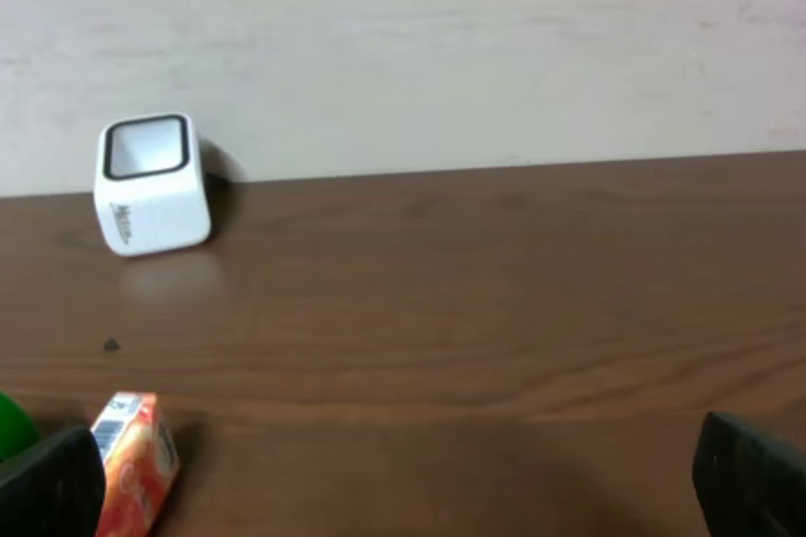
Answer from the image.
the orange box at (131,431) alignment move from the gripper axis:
Left: 114 mm, then down: 104 mm
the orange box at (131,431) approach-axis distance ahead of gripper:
129 mm
